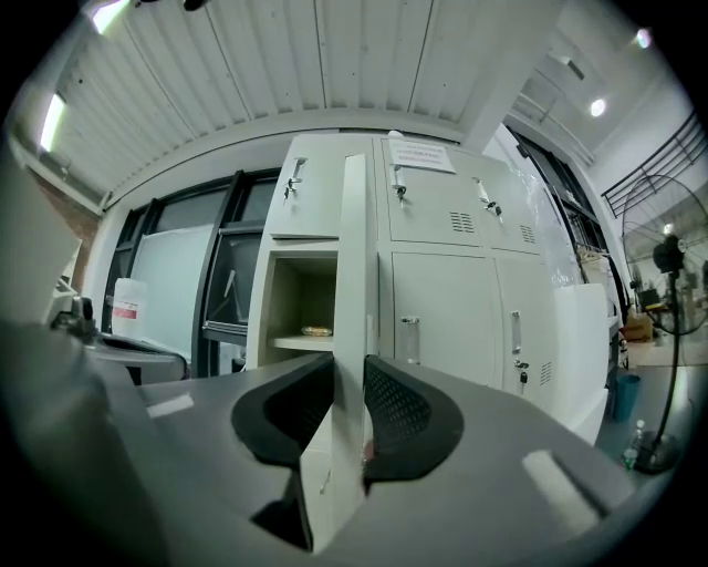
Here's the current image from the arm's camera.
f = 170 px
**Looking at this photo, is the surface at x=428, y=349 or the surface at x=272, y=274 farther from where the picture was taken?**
surface at x=272, y=274

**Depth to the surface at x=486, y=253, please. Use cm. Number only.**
38.1

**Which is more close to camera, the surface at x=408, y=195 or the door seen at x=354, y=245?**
door seen at x=354, y=245

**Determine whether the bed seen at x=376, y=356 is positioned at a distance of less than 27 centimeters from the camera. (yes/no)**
bed not visible

